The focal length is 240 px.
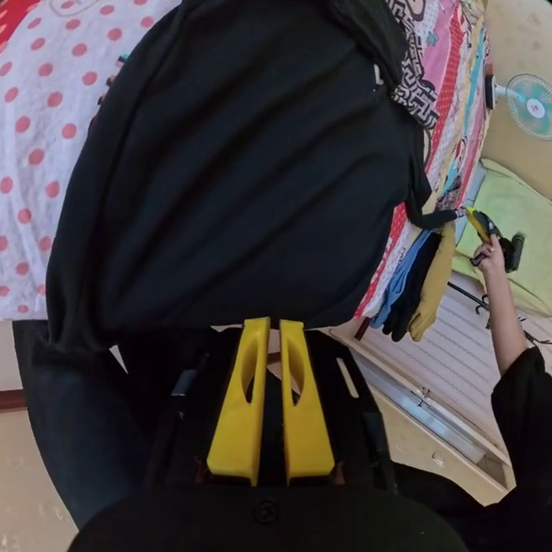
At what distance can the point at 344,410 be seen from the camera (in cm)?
7.1

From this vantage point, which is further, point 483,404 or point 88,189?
point 483,404

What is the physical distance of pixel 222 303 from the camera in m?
0.21

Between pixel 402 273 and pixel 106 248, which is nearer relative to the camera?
pixel 106 248

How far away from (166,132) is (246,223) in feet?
0.29

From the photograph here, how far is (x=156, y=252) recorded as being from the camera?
150 millimetres

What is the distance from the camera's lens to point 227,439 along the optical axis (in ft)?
0.20

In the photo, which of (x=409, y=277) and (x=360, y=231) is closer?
(x=360, y=231)

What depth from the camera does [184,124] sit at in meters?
0.13

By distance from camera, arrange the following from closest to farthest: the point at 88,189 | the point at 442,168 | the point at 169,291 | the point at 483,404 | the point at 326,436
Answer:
the point at 326,436 < the point at 88,189 < the point at 169,291 < the point at 442,168 < the point at 483,404

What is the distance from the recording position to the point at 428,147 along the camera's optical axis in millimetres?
422

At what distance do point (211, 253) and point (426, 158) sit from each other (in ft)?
1.67

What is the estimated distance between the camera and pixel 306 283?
275 mm

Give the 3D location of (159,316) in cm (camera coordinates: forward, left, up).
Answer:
(17.5, 9.3, -2.9)

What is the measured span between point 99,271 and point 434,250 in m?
0.74

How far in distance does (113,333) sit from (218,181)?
0.14 metres

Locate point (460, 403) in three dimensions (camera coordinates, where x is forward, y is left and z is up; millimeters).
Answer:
(1639, -1795, -1111)

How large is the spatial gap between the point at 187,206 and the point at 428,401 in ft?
6.92

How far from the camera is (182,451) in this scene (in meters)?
0.05

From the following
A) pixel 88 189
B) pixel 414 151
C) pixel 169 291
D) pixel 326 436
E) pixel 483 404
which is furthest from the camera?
pixel 483 404

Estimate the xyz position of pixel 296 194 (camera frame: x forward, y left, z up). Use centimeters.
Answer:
(20.8, -1.8, 7.3)

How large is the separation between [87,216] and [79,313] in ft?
0.21

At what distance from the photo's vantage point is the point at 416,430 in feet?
4.06
